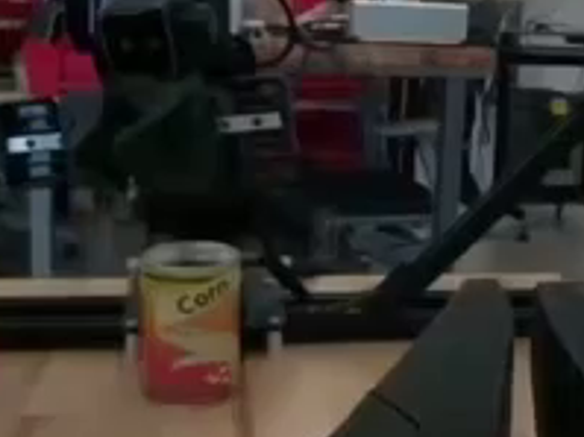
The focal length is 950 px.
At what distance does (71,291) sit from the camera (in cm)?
91.3

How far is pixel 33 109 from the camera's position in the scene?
62.9cm

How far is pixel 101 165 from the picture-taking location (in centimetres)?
53.9

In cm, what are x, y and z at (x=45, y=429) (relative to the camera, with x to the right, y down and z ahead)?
(-15.4, 13.5, 65.1)

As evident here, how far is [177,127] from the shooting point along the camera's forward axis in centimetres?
56.1

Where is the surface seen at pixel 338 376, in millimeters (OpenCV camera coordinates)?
(38, 119, 730)

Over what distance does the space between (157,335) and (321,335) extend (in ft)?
0.57

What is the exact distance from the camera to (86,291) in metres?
0.91

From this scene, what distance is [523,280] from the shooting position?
0.93m

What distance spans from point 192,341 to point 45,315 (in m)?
0.22

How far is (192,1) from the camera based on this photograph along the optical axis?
0.59 meters

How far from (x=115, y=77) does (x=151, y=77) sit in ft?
0.07

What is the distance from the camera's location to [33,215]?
11.522 ft

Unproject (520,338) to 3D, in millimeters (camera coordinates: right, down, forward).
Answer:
(187, 98, 762)

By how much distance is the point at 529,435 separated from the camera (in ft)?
2.07
